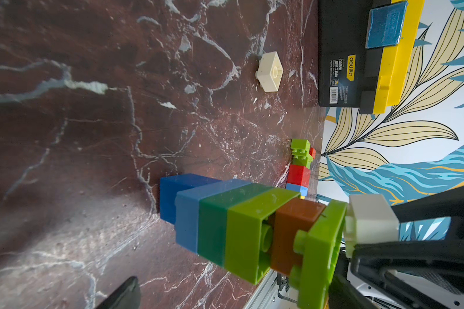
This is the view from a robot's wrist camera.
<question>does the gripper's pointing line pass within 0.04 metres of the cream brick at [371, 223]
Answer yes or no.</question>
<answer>no</answer>
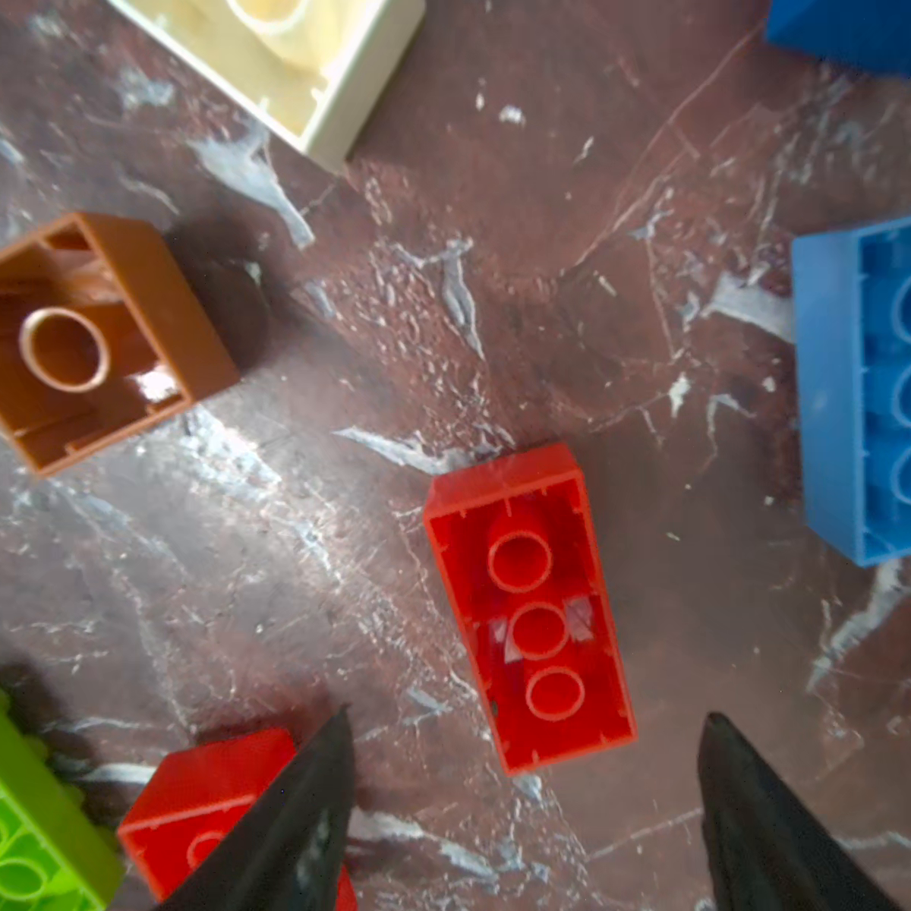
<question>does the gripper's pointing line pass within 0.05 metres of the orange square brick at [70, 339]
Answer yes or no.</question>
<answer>no</answer>
